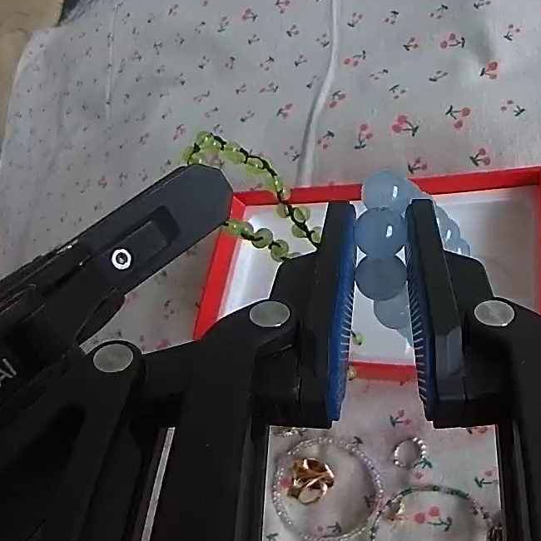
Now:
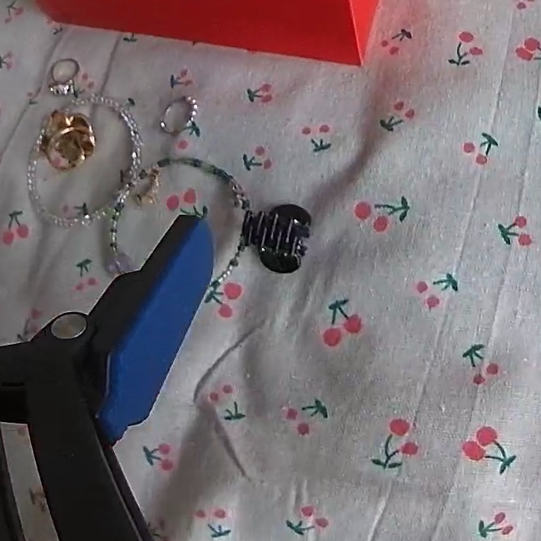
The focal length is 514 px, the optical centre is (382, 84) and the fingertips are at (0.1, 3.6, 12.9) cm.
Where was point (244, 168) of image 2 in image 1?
[476, 486]
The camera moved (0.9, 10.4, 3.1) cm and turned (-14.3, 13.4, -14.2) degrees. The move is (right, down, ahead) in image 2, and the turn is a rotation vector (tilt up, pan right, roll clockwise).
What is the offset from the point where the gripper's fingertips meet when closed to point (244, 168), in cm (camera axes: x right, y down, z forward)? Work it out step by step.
In image 1: (476, 486)
Lens distortion: too large to triangulate
Estimated depth: about 19.3 cm
Right of the camera: about -5.4 cm
Down from the camera: about 3.3 cm
Offset = (right, down, depth) - fingertips = (-5.4, 3.3, 19.3) - (0.1, 3.6, 12.9) = (-5.5, -0.3, 6.4) cm
Between the fingers? no
